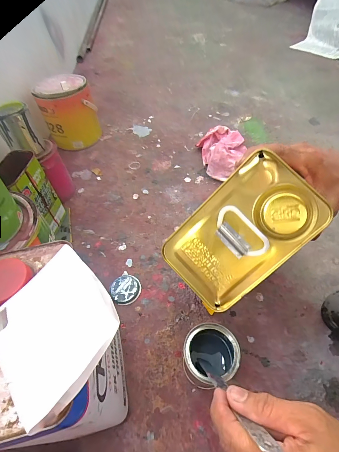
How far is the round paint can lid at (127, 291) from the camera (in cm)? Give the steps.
Edge pixels: (125, 273), (125, 305)
Physical span: about 6.4 cm
Apparent span = 305 - 273 = 32 px
Focal length: about 250 px
Depth = focal length * physical span / apparent span = 250 * 6.4 / 32 = 50.0 cm
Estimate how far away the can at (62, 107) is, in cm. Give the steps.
Edge pixels: (53, 76), (87, 147)
Physical span: about 24.8 cm
Apparent span = sqrt((87 - 53)^2 + (147 - 76)^2) = 79 px
Depth = focal length * physical span / apparent span = 250 * 24.8 / 79 = 78.5 cm
